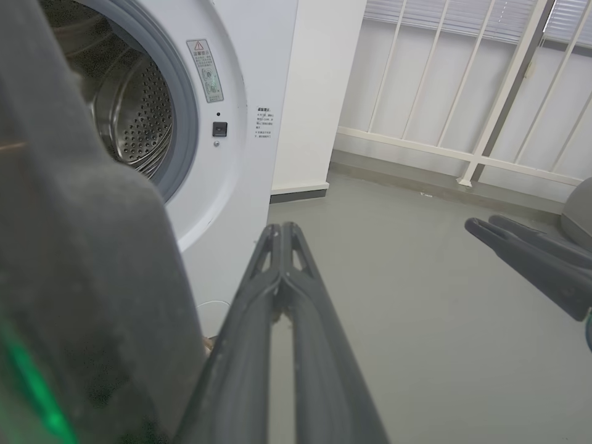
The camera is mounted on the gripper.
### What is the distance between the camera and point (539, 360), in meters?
around 0.787 m

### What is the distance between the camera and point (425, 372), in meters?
around 0.707 m

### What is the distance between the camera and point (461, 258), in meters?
around 1.157 m

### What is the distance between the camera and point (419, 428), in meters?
around 0.595 m

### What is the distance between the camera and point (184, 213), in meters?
around 0.498 m

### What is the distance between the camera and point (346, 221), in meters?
around 1.269 m

